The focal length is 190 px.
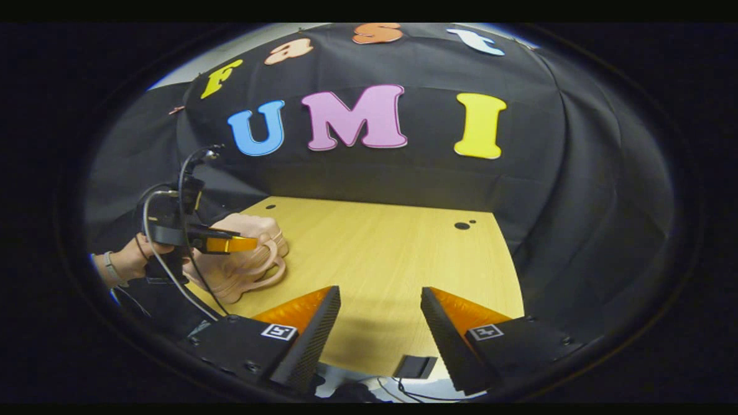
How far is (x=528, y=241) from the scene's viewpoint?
599mm

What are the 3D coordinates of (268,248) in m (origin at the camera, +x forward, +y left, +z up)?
(0.418, 0.257, -0.109)

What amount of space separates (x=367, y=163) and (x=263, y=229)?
0.443 meters

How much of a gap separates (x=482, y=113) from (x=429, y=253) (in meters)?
0.554

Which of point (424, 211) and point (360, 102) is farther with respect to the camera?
point (424, 211)

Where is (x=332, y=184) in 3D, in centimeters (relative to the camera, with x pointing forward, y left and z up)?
(78.0, 15.4, 11.3)

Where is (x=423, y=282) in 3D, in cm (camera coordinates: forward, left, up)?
(39.0, -12.7, -19.4)

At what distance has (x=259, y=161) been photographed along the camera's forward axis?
77.2cm

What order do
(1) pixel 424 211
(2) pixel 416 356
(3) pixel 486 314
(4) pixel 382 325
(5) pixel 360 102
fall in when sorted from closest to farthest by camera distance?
(3) pixel 486 314
(2) pixel 416 356
(4) pixel 382 325
(5) pixel 360 102
(1) pixel 424 211

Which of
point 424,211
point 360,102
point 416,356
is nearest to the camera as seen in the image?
point 416,356

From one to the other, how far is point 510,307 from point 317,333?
16.81 inches

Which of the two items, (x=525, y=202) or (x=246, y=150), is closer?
(x=525, y=202)

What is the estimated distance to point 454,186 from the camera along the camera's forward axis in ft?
2.120

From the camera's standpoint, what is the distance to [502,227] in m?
0.663

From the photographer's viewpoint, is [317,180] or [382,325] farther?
[317,180]

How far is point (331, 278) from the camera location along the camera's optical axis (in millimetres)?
422

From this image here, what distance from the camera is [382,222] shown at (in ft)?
2.149

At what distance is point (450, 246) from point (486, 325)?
1.558ft

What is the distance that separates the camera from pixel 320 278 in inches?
16.61

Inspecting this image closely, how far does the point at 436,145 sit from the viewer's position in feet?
1.882

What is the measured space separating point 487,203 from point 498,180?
0.124 m

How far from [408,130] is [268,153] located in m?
0.610

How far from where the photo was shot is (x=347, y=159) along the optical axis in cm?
68.9
